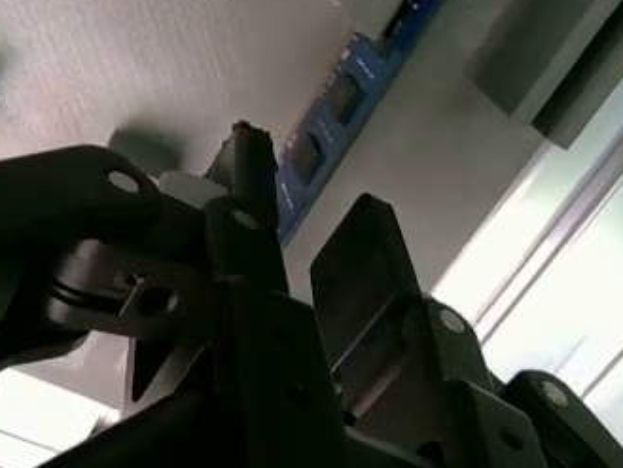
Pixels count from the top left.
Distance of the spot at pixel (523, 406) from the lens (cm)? 12.2 centimetres
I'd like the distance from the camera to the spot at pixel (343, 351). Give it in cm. 13.7 centimetres
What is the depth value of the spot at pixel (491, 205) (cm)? 19.1 centimetres
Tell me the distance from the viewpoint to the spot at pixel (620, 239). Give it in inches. 8.0 inches
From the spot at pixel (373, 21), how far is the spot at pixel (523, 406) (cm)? 7.4 centimetres
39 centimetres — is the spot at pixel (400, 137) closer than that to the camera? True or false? true
